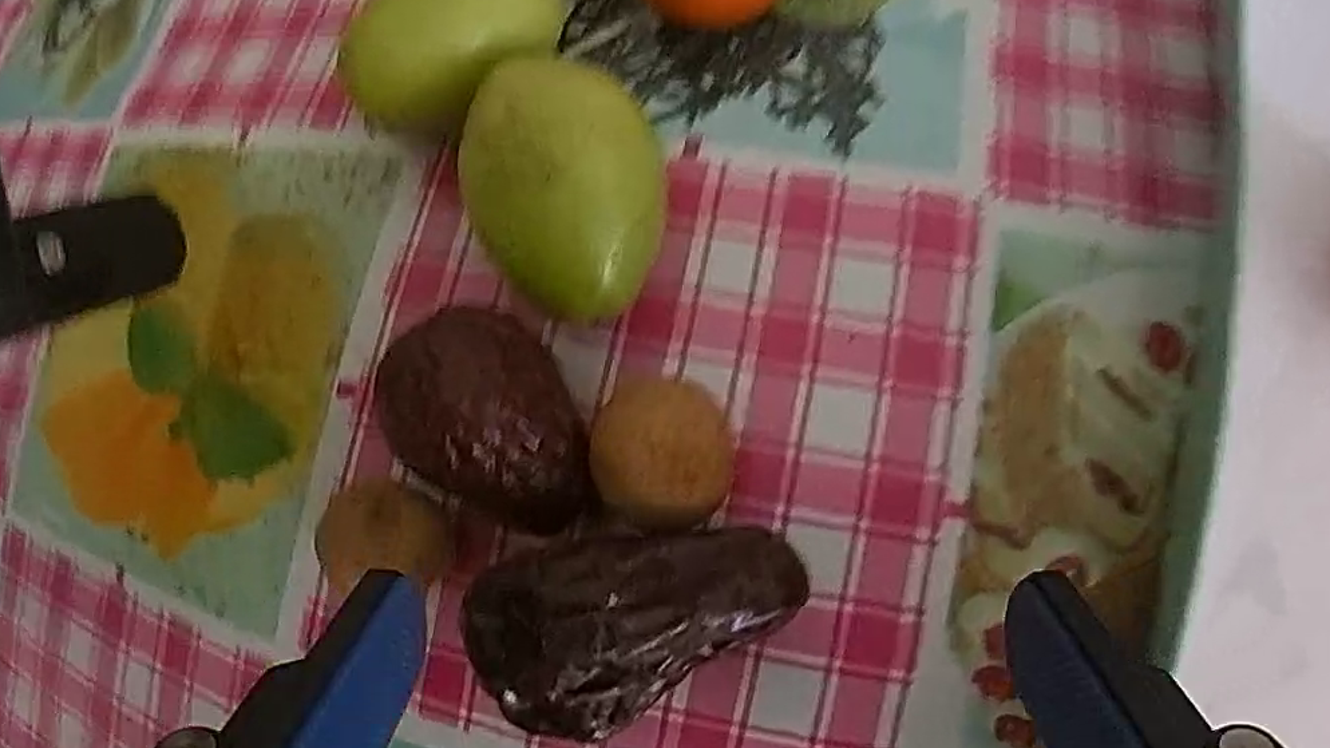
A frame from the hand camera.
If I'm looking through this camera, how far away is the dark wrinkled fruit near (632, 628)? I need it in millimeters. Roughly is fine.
116 mm

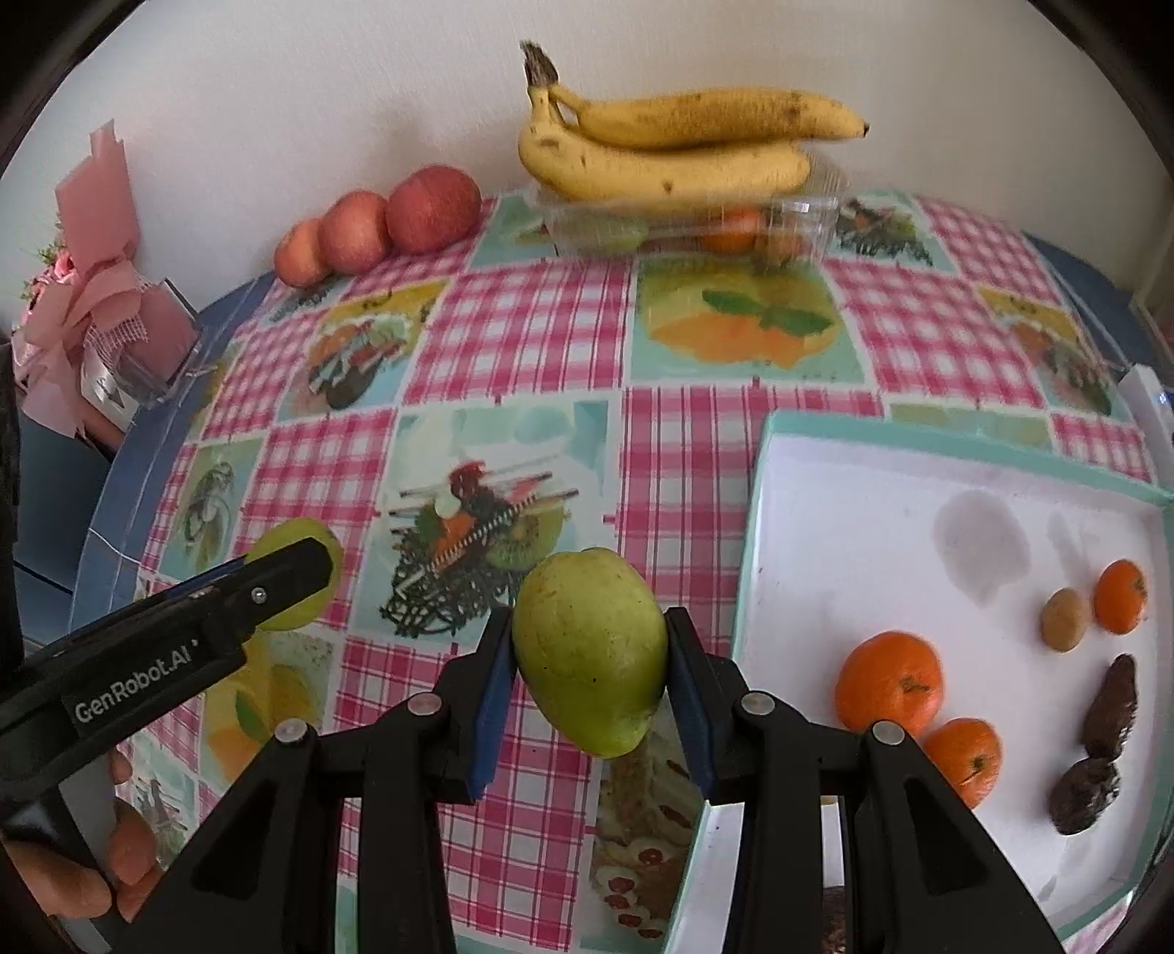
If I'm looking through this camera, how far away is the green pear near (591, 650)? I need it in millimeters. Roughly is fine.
94 mm

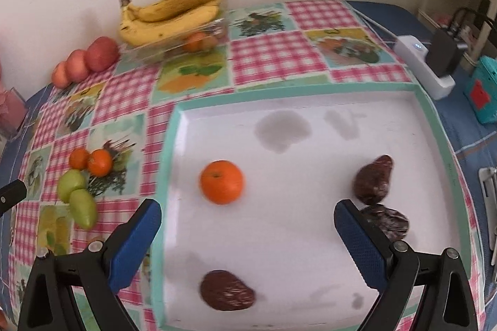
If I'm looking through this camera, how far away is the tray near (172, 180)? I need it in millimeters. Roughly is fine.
205 mm

